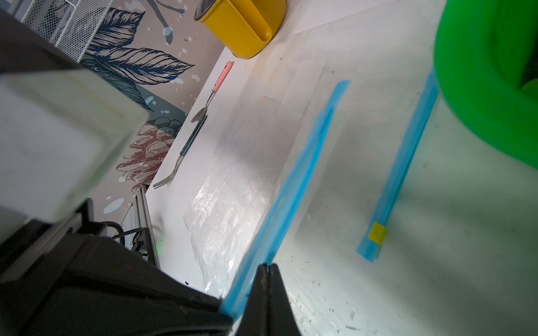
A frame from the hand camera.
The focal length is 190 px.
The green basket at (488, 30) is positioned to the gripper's right.
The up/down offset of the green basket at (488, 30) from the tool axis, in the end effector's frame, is 10.0 centimeters up.
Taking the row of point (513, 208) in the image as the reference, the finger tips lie below it.
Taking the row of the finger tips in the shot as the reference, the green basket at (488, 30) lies above it.
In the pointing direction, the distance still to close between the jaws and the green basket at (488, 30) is 3.5 centimeters.
